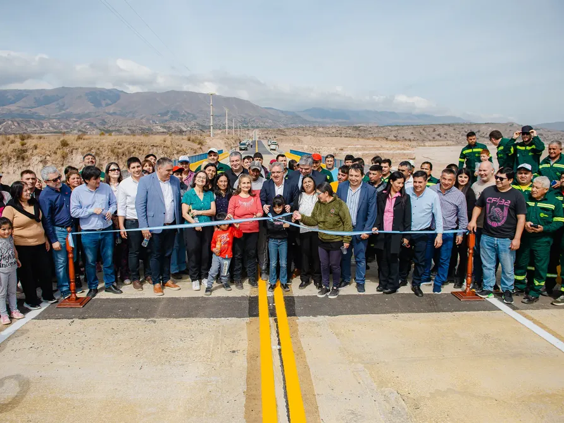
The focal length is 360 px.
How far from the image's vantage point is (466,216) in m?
6.00

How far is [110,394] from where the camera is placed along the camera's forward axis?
3398 mm

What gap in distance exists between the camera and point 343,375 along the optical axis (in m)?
3.71

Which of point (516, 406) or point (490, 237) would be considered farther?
point (490, 237)

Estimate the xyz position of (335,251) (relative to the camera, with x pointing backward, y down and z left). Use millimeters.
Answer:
(-5755, 625, -849)

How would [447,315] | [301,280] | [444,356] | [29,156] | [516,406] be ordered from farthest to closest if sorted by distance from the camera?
[29,156] → [301,280] → [447,315] → [444,356] → [516,406]

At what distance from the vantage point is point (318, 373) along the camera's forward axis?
374 cm

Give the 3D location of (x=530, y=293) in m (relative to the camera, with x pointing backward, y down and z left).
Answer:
(-5.75, 1.28, -3.89)

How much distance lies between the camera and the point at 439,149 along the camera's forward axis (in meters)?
61.9

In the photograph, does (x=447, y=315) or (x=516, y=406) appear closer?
(x=516, y=406)

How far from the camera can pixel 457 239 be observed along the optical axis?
236 inches

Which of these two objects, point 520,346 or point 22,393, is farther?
point 520,346

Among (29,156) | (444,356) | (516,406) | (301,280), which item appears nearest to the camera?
(516,406)

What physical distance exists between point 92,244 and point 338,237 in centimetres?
388

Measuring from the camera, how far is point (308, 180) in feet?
19.3

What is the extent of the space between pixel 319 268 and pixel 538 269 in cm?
336

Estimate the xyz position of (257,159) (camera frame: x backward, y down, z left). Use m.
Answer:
(-8.10, -1.15, 0.54)

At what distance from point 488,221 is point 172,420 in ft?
17.1

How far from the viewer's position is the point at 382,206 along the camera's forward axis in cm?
600

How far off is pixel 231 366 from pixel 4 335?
298 centimetres

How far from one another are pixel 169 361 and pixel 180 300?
1657mm

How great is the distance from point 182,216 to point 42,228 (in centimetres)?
205

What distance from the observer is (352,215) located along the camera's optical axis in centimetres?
611
